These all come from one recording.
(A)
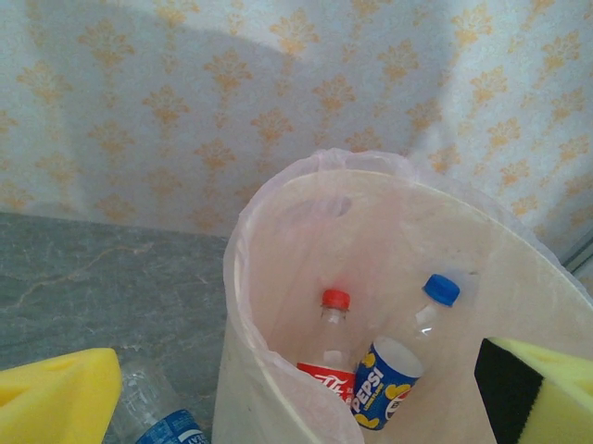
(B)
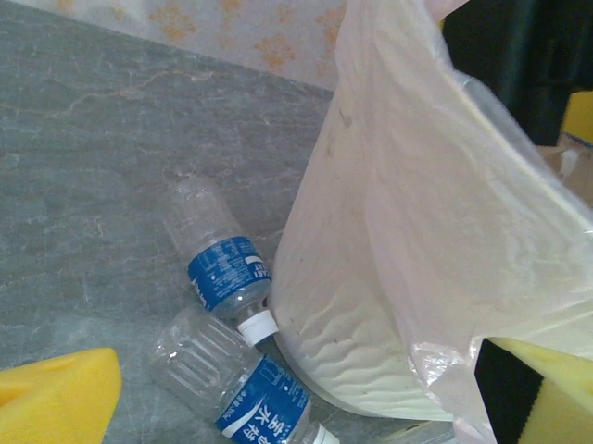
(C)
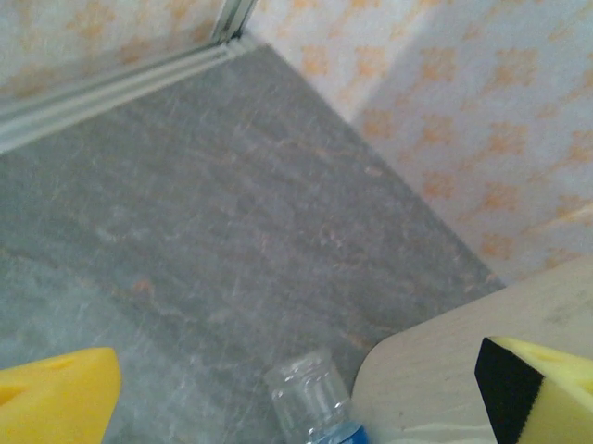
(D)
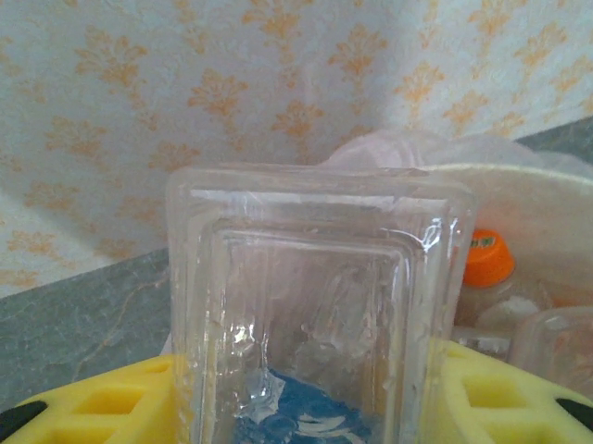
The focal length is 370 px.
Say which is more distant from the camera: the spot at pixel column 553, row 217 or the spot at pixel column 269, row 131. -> the spot at pixel column 269, row 131
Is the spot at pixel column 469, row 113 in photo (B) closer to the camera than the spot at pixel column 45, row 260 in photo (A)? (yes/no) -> yes
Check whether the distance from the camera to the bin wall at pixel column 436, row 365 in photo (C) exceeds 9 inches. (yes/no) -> yes
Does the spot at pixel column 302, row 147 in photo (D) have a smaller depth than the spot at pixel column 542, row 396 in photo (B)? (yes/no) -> no
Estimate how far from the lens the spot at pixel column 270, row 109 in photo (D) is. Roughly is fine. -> 15 inches
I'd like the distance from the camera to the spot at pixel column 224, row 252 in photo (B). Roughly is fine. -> 12 inches
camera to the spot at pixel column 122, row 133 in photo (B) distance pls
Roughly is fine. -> 16 inches
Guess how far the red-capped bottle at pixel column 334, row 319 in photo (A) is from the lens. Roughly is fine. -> 16 inches
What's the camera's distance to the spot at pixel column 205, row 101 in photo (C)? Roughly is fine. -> 19 inches
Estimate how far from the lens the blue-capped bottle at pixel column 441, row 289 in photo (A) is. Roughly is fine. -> 14 inches
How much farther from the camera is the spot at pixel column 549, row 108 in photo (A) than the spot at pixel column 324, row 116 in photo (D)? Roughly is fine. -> 5 inches
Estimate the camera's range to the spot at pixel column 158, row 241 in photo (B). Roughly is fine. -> 14 inches
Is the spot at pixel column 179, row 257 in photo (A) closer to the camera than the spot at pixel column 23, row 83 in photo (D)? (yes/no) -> no
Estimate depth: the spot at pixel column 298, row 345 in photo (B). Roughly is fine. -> 11 inches
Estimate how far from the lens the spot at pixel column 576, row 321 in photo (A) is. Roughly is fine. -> 10 inches
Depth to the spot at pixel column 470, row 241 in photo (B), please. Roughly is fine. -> 4 inches
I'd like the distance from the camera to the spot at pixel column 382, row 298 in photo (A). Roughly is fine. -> 16 inches
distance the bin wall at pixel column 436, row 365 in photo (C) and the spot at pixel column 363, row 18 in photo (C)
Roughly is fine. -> 18 inches
